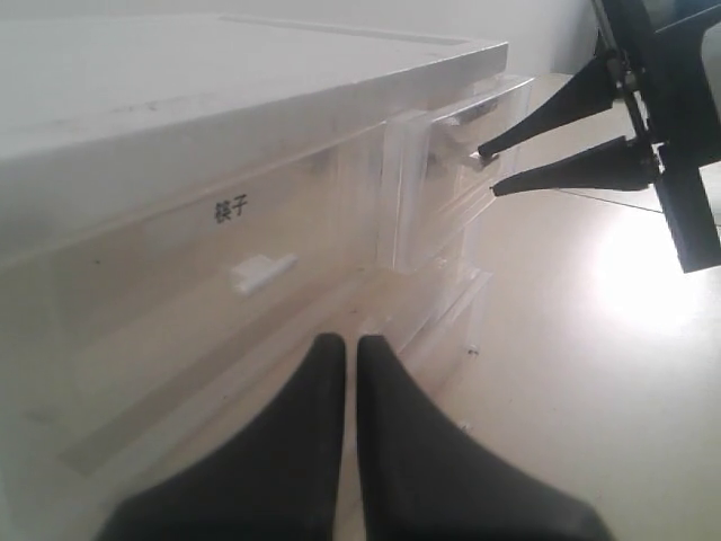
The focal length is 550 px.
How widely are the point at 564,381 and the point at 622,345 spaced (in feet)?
0.256

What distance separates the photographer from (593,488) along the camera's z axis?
330mm

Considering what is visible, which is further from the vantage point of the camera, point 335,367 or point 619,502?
point 619,502

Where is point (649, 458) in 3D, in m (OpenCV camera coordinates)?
(0.183, 0.134, 0.354)

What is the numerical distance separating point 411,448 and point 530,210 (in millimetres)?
688

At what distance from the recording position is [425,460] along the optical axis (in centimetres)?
6.6

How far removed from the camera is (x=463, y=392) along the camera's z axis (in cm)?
40.0

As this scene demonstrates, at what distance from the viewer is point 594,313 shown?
49.8 cm

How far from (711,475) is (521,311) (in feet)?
0.622

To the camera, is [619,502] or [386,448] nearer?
[386,448]

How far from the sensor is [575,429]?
371 millimetres

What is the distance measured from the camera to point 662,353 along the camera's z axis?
450 mm

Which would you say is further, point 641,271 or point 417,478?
point 641,271

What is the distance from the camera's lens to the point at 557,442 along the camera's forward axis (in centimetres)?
36.1

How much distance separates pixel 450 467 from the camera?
0.210 feet

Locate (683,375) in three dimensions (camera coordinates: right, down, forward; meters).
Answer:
(0.247, 0.099, 0.426)

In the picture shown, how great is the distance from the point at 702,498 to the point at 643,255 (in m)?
0.330

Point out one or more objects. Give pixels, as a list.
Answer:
- drawer (445, 125)
